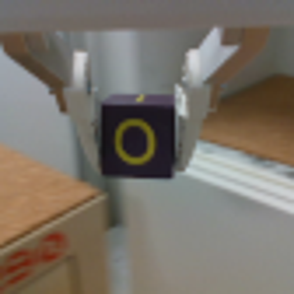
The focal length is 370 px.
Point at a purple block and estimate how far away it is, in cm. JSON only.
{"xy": [138, 131], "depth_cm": 20.2}
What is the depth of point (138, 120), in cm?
19.9
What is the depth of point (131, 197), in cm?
44.1
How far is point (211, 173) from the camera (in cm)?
36.7
